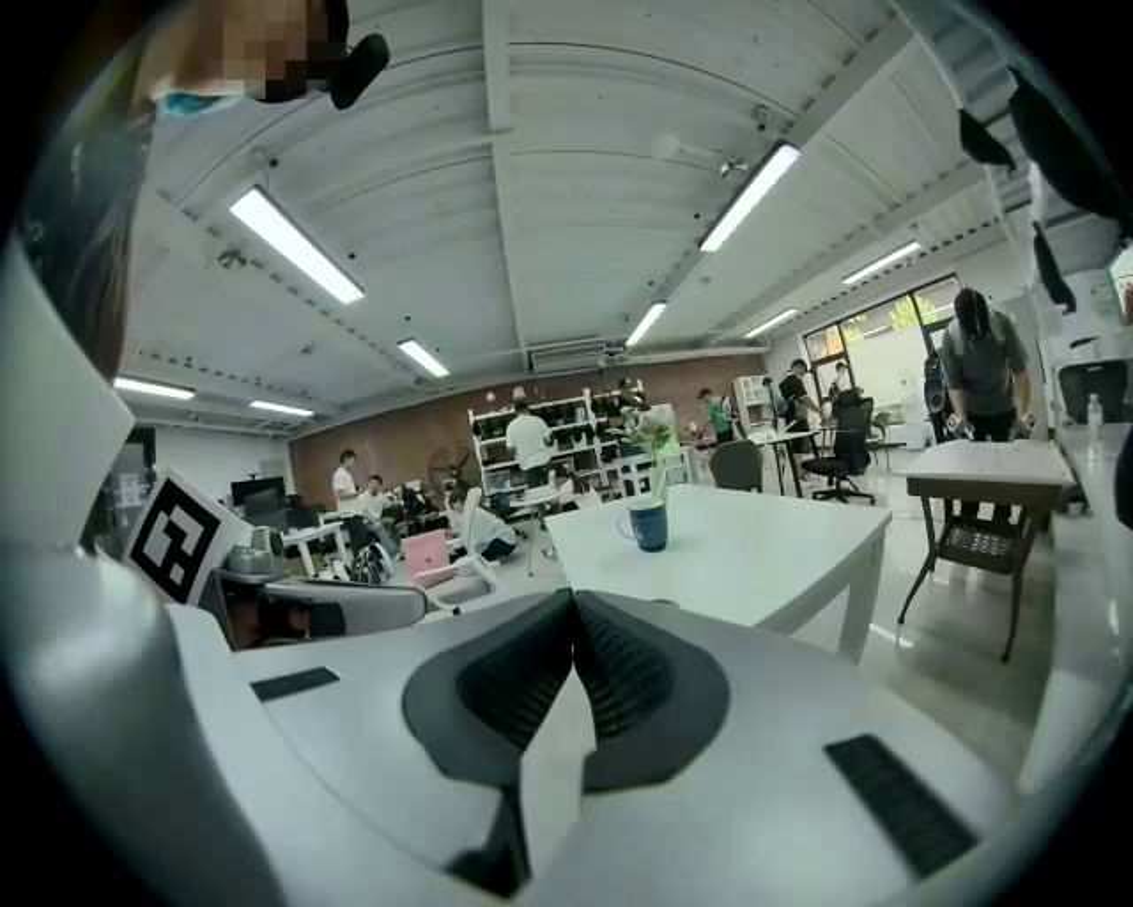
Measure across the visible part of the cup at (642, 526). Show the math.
Actual span ≈ 11.7 cm
Edge pixels: (642, 500), (642, 548)
Span in the image = 548 − 500 = 48 px
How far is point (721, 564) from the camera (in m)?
0.48
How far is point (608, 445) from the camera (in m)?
5.50
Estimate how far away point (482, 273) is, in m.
2.77
